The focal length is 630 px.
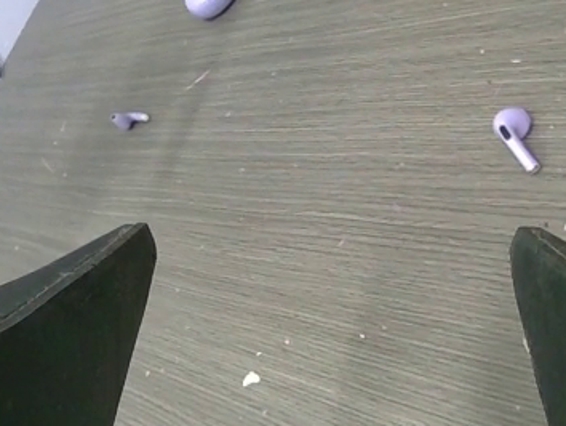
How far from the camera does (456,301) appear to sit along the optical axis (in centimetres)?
26.4

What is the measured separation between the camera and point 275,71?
0.414 m

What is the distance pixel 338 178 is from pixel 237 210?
74 millimetres

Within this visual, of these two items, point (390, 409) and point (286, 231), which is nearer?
point (390, 409)

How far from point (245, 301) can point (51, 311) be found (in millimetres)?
244

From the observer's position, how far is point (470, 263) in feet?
0.873

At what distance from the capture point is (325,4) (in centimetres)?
40.7

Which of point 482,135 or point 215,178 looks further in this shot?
point 215,178

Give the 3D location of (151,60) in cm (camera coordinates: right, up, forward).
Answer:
(-11.2, 13.0, 53.7)

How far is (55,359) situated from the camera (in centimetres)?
10.7

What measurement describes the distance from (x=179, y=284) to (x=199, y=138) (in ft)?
0.351

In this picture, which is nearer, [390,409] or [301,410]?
[390,409]

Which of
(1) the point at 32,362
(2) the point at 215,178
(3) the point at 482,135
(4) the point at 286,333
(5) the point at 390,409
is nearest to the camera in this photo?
(1) the point at 32,362

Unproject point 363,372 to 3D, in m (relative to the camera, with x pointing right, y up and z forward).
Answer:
(0.036, -0.070, 0.281)

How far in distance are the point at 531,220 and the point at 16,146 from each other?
0.543 m

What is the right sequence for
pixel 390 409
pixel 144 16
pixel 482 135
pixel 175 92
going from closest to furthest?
pixel 390 409, pixel 482 135, pixel 175 92, pixel 144 16

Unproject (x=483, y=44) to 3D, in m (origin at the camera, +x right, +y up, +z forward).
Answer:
(0.102, 0.086, 0.306)

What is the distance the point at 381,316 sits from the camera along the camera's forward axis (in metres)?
0.286

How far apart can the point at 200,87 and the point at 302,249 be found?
187mm

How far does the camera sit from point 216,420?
32.8 centimetres

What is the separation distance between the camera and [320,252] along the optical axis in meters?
0.325

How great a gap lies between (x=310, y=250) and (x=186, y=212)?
0.117 meters

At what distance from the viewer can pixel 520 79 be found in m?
0.284
